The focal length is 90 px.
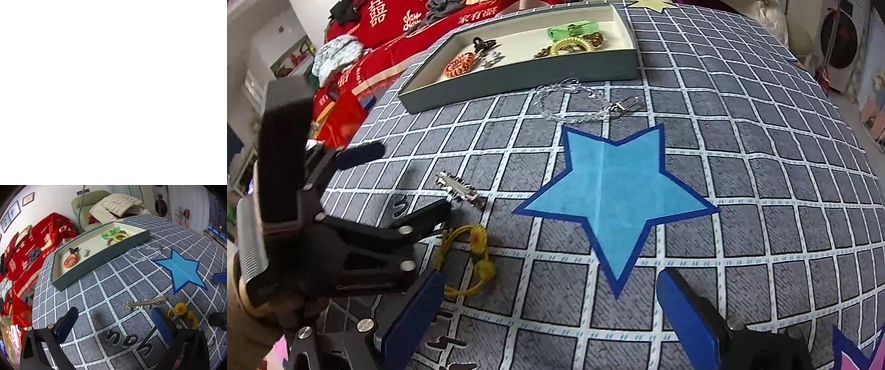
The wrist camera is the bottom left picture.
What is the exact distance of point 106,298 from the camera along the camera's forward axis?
0.147m

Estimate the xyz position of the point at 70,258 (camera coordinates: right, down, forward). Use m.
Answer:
(-0.141, -0.076, 0.245)

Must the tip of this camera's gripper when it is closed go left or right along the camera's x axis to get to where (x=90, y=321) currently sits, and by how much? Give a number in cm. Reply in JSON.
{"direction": "left", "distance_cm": 3.8}

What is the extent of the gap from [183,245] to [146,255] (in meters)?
0.142

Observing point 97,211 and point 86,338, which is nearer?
point 86,338

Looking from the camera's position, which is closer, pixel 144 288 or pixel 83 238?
pixel 144 288

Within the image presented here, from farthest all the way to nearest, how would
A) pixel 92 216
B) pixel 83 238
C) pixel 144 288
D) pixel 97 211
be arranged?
pixel 92 216
pixel 97 211
pixel 83 238
pixel 144 288

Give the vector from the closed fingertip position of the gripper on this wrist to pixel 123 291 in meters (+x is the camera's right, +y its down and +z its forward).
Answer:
(0.015, -0.019, 0.016)

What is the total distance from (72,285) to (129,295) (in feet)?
0.418

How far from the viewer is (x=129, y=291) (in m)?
0.144

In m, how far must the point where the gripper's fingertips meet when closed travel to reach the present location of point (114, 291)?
0.029

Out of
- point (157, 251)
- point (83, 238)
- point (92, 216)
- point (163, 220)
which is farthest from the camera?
point (92, 216)

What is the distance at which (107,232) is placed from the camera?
29.9 cm

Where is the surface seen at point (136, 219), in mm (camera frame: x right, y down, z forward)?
(131, -362, 400)

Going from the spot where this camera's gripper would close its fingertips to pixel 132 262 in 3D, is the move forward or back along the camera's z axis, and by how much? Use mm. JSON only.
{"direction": "forward", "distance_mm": 54}

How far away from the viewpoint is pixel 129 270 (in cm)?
17.2

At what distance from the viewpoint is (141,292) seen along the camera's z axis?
5.42 inches

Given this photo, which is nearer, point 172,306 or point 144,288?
point 172,306

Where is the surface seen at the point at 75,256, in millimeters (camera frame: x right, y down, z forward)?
(-115, -74, 228)

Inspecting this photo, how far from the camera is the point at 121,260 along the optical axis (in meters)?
0.198

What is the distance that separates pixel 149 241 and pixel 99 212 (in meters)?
0.730

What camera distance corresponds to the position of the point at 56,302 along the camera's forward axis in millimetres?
167

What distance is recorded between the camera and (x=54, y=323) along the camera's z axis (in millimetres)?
135

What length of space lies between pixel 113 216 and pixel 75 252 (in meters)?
0.559

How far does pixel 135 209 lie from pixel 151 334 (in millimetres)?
941

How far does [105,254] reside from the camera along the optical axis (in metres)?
0.189

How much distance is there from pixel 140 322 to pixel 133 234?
28.0cm
